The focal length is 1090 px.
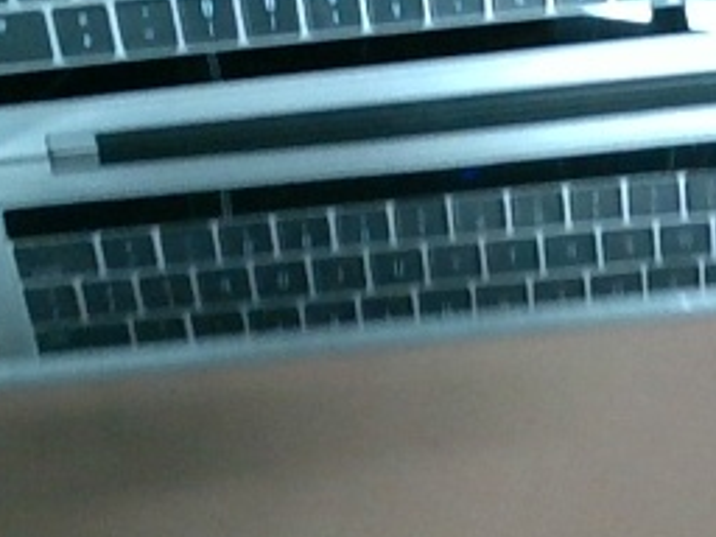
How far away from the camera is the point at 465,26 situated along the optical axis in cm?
33.3

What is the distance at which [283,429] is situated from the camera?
1.265ft

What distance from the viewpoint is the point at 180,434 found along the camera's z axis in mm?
390

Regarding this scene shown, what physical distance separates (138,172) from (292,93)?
0.178ft

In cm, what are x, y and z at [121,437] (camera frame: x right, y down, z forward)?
(-8.1, 5.9, 39.2)

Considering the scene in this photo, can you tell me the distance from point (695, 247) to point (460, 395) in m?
0.118

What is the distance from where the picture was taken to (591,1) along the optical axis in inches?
12.88

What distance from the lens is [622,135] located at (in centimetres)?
33.1

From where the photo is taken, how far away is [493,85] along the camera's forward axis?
0.338 meters

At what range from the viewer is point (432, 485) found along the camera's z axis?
0.388 meters

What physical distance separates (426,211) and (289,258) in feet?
0.140

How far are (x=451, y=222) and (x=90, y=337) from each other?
0.105m

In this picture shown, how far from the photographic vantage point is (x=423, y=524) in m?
0.394

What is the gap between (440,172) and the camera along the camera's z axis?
13.11 inches

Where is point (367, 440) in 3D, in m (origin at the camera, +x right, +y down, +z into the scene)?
(0.004, 0.061, 0.385)

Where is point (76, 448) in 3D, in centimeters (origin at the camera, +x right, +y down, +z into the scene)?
(-9.7, 6.3, 39.4)

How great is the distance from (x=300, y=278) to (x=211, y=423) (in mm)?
104

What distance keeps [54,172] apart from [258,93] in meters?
0.070

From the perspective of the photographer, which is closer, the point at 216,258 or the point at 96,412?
the point at 216,258
